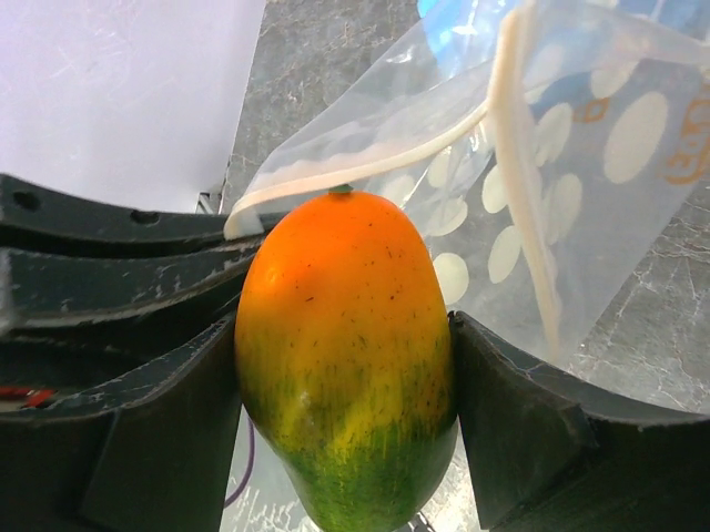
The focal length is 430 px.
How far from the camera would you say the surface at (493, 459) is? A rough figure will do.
9 cm
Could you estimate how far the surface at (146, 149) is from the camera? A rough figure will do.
65 cm
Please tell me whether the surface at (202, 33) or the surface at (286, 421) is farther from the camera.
the surface at (202, 33)
